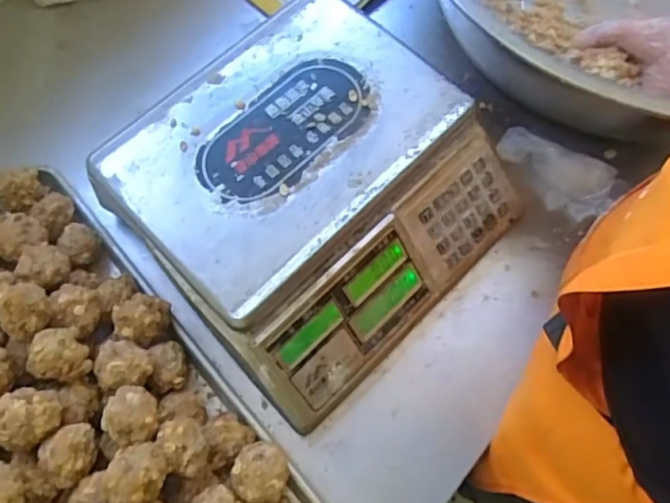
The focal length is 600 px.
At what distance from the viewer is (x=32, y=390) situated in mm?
509

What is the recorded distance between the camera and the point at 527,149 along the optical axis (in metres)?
0.678

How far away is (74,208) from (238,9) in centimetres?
34.1

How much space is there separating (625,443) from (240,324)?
28.9cm

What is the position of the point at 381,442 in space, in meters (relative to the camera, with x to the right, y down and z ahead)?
(0.043, 0.178, 0.599)

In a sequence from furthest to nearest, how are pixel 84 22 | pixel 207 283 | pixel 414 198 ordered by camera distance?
pixel 84 22 → pixel 414 198 → pixel 207 283

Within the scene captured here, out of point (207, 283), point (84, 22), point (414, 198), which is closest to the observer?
point (207, 283)

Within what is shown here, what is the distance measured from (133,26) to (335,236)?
0.460m

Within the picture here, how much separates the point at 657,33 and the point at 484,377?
1.232 feet

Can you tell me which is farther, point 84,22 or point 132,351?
point 84,22

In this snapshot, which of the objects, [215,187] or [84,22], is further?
[84,22]

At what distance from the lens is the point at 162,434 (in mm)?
522

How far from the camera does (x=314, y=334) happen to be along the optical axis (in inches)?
21.65

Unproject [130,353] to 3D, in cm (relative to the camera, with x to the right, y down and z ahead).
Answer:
(-18.3, 8.9, 54.2)

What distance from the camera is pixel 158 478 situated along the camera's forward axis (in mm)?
490

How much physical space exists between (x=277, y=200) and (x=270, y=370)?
0.487ft

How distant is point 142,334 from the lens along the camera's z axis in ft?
1.856

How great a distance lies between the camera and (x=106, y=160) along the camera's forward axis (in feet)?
1.787

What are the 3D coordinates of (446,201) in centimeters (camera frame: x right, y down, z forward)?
(10.8, -5.0, 59.5)

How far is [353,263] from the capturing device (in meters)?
0.549

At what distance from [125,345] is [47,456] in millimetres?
105

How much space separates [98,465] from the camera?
0.534 metres
